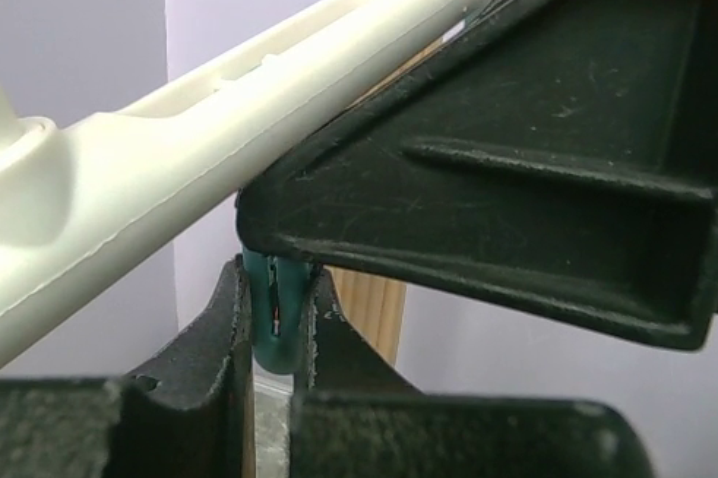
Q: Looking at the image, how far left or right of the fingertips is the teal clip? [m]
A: 0.001 to the left
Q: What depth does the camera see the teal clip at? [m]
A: 0.127
